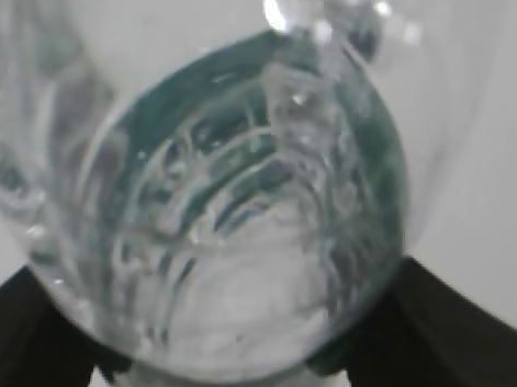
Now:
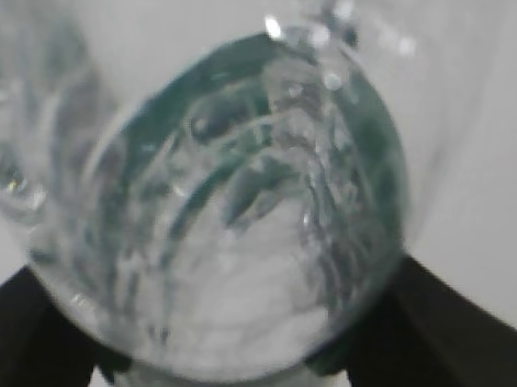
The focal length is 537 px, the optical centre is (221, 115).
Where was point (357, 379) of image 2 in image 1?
on the gripper
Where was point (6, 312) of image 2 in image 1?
on the gripper
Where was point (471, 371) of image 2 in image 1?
on the gripper
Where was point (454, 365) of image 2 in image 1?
on the gripper
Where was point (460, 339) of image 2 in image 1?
on the gripper
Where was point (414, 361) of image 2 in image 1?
on the gripper
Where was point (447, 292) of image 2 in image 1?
on the gripper
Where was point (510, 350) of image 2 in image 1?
on the gripper
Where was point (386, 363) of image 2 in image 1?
on the gripper
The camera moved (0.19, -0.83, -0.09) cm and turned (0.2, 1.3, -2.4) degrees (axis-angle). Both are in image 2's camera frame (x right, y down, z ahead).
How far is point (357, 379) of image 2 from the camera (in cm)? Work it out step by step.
In image 1: it moves with the camera, so can't triangulate
Depth by eye ≈ 9.9 cm
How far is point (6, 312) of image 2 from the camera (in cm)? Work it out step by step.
In image 1: it moves with the camera, so can't triangulate
Depth by eye ≈ 7.7 cm
